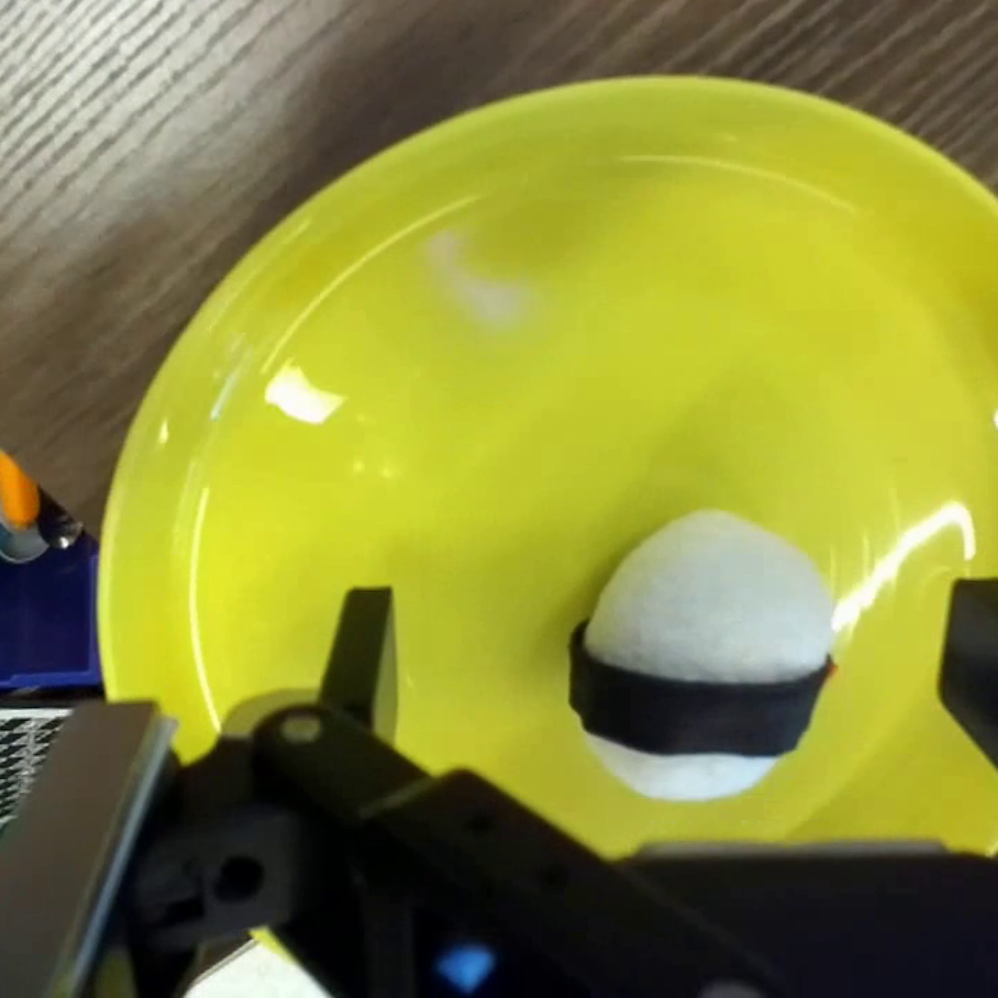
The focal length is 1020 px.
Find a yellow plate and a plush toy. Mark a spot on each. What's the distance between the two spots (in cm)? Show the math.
Yellow plate: pixel (654, 300), depth ≈ 17.7 cm
Plush toy: pixel (703, 639), depth ≈ 16.5 cm
Gap across the image ≈ 5.8 cm
Depth gap = 17.7 - 16.5 = 1.2 cm
Distance = √(gap across the image² + depth gap²) = √(5.8² + 1.2²) = 5.9 cm
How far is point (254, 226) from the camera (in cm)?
17.0
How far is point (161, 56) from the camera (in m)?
0.159
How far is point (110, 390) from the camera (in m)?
0.175
